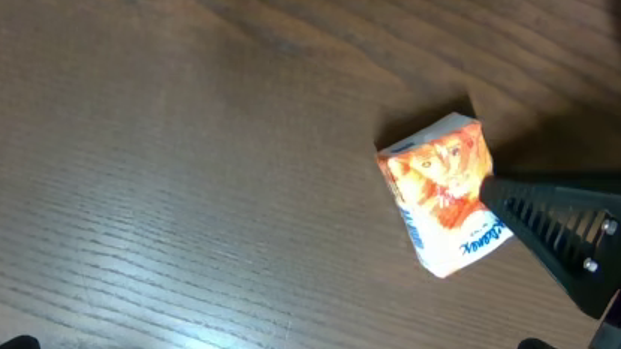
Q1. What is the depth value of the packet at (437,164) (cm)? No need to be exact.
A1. The estimated depth of the packet at (437,164) from the camera is 24 cm.

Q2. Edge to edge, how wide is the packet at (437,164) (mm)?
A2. Side to side, the width of the packet at (437,164) is about 44 mm.

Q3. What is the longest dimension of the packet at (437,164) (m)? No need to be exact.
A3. The longest measurement of the packet at (437,164) is around 0.08 m.

